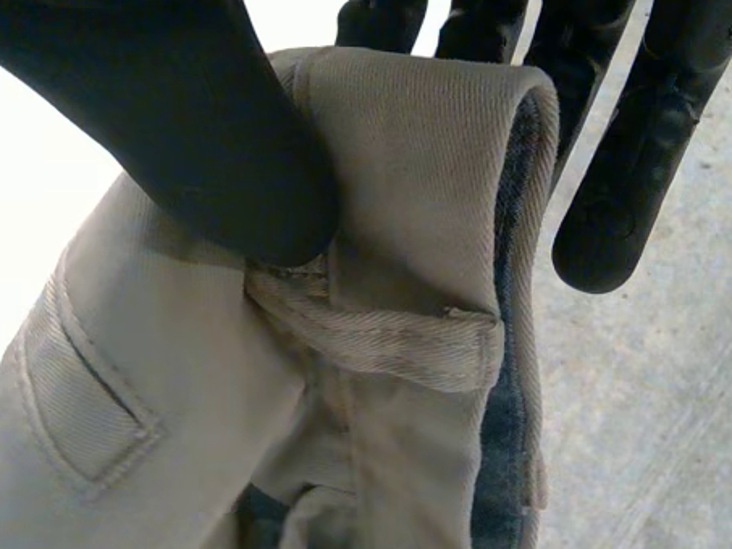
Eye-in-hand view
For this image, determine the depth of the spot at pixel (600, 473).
About 27.7 in

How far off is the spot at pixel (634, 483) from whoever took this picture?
About 26.8 in

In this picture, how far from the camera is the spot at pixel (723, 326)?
About 25.7 in

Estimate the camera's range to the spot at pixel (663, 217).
About 27.9 in

